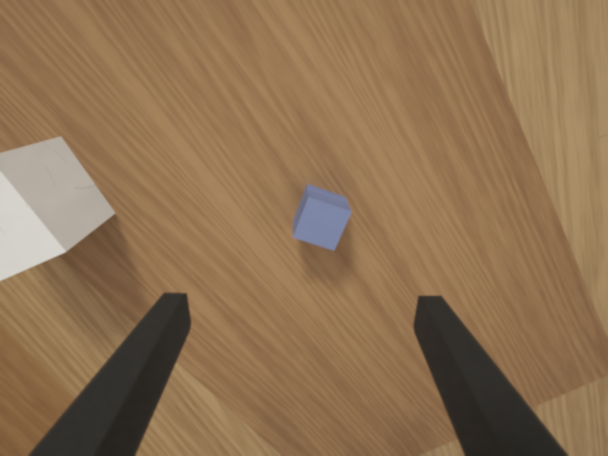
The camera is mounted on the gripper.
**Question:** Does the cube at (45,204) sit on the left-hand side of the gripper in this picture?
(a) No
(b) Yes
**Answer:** b

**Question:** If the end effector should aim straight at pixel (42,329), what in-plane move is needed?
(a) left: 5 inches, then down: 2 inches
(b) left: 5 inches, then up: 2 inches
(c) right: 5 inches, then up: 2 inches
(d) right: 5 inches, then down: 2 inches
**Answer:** a

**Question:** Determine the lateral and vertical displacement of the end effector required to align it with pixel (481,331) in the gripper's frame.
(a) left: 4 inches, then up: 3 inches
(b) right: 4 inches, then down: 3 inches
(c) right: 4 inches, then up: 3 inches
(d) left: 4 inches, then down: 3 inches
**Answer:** b

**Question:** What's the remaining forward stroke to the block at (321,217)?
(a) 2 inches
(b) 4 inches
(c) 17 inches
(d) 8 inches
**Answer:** a

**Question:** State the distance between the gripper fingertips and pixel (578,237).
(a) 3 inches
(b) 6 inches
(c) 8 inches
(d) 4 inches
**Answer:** b

